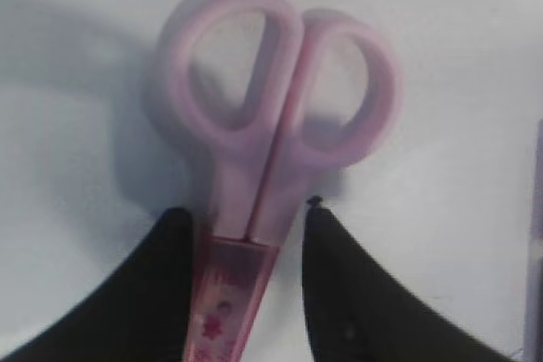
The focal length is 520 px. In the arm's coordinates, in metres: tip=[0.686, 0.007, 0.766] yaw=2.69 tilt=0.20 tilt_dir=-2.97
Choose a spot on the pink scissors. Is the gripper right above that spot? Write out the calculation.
Pink scissors: pixel (267, 137)
Going straight down, the gripper lands at: (247, 248)
Offset right in the picture ≈ 0.005 m
Offset up in the picture ≈ 0.026 m
Picture right, in the arm's axes = (cos(yaw), sin(yaw)) = (cos(2.69), sin(2.69)) = (-0.900, 0.436)
Picture up, in the arm's axes = (-sin(yaw), cos(yaw)) = (-0.436, -0.900)
Move = offset right * picture right + offset up * picture up = 0.005 * (-0.900, 0.436) + 0.026 * (-0.436, -0.900) = (-0.016, -0.021) m
New position = tip + move = (0.686, 0.007) + (-0.016, -0.021) = (0.670, -0.014) m
Distance to move = sqrt((-0.016)^2 + (-0.021)^2) = 0.026 m
Lined up (within 0.02 m)? 0.026 >= 0.02, so no
